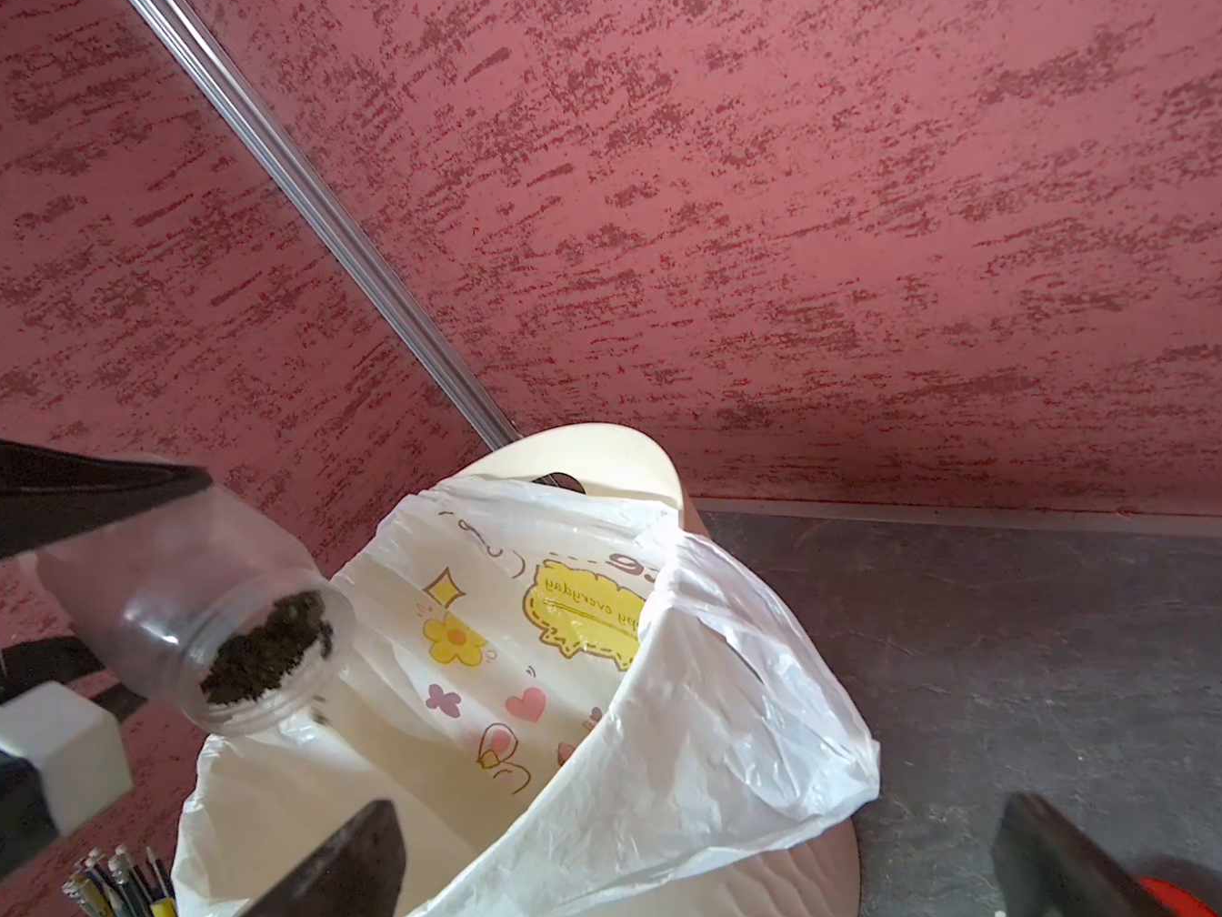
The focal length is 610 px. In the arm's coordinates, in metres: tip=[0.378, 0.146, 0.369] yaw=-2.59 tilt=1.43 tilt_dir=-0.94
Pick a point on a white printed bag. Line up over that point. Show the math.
White printed bag: pixel (683, 678)
Spot straight below the gripper: below the image
Gap right in the image ≈ -0.038 m
Gap up in the image ≈ 0.085 m
Image right, in the arm's axes = (cos(yaw), sin(yaw)) = (cos(-2.59), sin(-2.59)) = (-0.852, -0.524)
Image up, in the arm's axes = (-sin(yaw), cos(yaw)) = (0.524, -0.852)
Move = gap right · image right + gap up · image up = -0.038 · (-0.852, -0.524) + 0.085 · (0.524, -0.852) = (0.077, -0.053) m
New position = tip + move = (0.378, 0.146) + (0.077, -0.053) = (0.455, 0.093) m
Distance to move = √(0.077² + (-0.053)²) = 0.093 m
Lined up already (within 0.02 m)? 0.093 ≥ 0.02, so no
